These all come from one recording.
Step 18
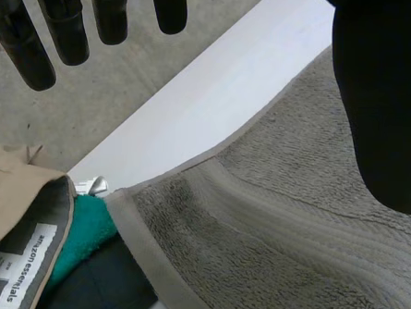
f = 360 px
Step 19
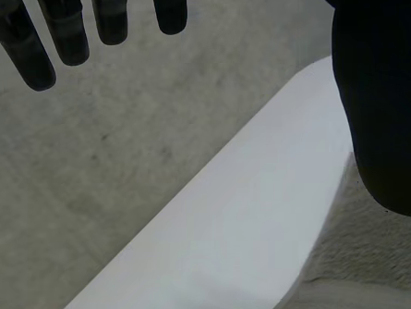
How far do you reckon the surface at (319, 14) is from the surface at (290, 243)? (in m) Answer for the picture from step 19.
0.80 meters
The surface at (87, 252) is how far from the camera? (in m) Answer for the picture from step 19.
0.58 meters
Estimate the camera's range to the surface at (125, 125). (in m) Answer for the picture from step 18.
0.63 meters
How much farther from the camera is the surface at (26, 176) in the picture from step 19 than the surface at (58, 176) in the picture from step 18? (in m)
0.29 meters
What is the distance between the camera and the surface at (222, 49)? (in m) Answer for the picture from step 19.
0.79 meters
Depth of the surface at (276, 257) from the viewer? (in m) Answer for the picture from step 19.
0.35 meters
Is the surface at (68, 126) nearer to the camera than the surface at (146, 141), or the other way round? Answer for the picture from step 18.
the surface at (146, 141)
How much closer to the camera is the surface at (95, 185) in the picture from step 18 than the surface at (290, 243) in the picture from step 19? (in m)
0.06 meters
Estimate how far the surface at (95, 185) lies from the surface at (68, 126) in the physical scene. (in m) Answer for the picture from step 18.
0.35 meters
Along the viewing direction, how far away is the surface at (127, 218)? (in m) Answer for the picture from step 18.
0.27 meters
